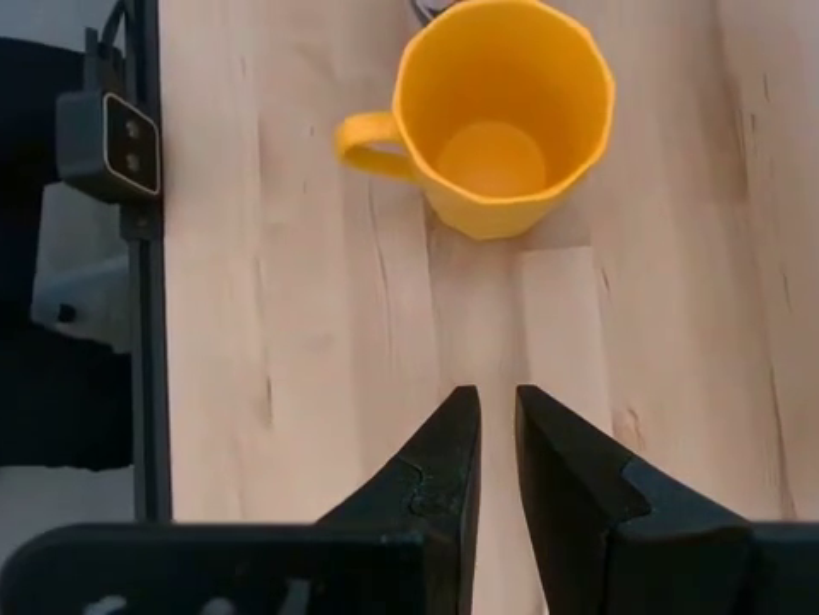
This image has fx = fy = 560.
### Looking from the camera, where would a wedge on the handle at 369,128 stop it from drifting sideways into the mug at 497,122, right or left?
right

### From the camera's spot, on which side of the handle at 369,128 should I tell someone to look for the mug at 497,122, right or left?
right

